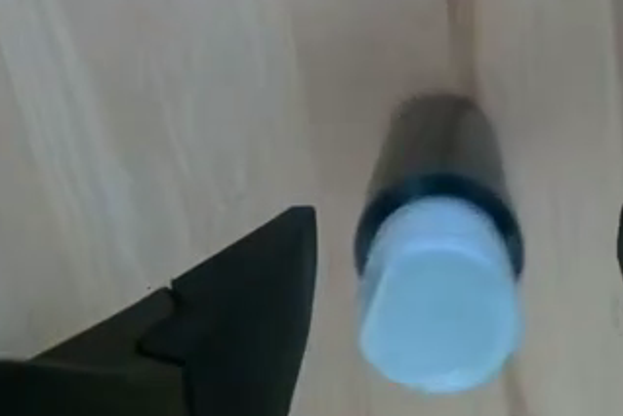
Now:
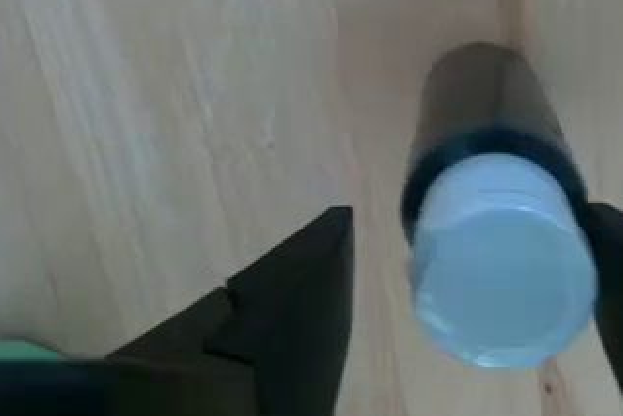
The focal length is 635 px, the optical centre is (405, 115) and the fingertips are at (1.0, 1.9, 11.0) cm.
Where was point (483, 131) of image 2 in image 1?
[433, 175]
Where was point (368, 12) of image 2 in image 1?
[331, 66]
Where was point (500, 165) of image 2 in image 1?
[446, 206]
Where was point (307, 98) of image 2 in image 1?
[275, 147]
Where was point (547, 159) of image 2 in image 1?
[488, 201]
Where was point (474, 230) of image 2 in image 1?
[414, 269]
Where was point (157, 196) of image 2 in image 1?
[132, 245]
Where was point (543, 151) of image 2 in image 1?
[485, 194]
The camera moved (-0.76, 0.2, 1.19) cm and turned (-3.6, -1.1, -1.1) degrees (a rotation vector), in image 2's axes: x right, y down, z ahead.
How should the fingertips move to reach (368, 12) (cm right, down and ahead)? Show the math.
Same point in image 1: (331, 66)
Lens distortion: small
Corrected for the turn = (331, 66) rotated by (3.6, 1.1, 1.1) degrees = (344, 24)
Parallax in x = 344 - 368 = -24 px
Pixels from centre = 344 - 405 = -61 px
Depth = (focal length * move right - pixels from centre * move ahead) / parallax = (635 * (-0.76) - (-61) * 1.19) / (-24) = (-482.6 - (-72.59)) / (-24) = -410.01 / (-24) = 17.1 cm
Right of the camera = (x - centre x) * depth / focal length = (368 - 405) * 17.1 / 635 = -1.0 cm
Down from the camera = (y - centre y) * depth / focal length = (12 - 115) * 17.1 / 635 = -2.8 cm
From the fingertips = (right, down, depth) - fingertips = (-1.0, -2.8, 17.1) - (1.0, 1.9, 11.0) = (-2.0, -4.7, 6.1) cm
Between the fingers? no
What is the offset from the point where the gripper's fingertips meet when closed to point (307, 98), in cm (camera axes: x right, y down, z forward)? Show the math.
Same point in image 1: (275, 147)
Lens distortion: small
Corrected for the turn = (275, 147) rotated by (3.6, 1.1, 1.1) degrees = (288, 105)
Parallax in x = 288 - 307 = -19 px
Pixels from centre = 288 - 405 = -117 px
Depth = (focal length * move right - pixels from centre * move ahead) / parallax = (635 * (-0.76) - (-117) * 1.19) / (-19) = (-482.6 - (-139.23)) / (-19) = -343.37 / (-19) = 18.1 cm
Right of the camera = (x - centre x) * depth / focal length = (307 - 405) * 18.1 / 635 = -2.8 cm
Down from the camera = (y - centre y) * depth / focal length = (98 - 115) * 18.1 / 635 = -0.5 cm
From the fingertips = (right, down, depth) - fingertips = (-2.8, -0.5, 18.1) - (1.0, 1.9, 11.0) = (-3.8, -2.4, 7.1) cm
Between the fingers? no
